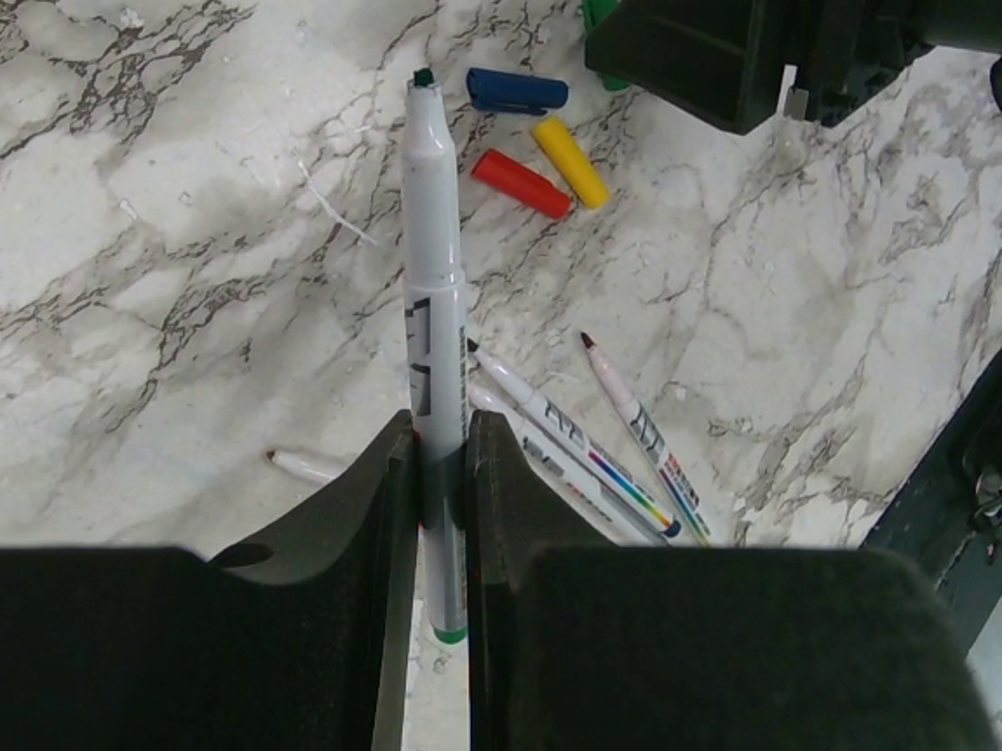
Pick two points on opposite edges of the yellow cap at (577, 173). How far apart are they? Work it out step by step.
Actual span ≈ 4.1 cm
Opposite edges: (542, 121), (599, 204)
Apparent span = √((599 - 542)² + (204 - 121)²) = 101 px
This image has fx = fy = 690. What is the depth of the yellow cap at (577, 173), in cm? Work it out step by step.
Distance = focal length · actual span / apparent span = 690 · 4.1 / 101 = 28.0 cm
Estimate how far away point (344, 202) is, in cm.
24.2
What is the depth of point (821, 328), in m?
0.35
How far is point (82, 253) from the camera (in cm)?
20.6
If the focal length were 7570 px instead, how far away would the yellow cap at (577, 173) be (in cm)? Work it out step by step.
Distance = focal length · actual span / apparent span = 7570 · 4.1 / 101 = 307.3 cm
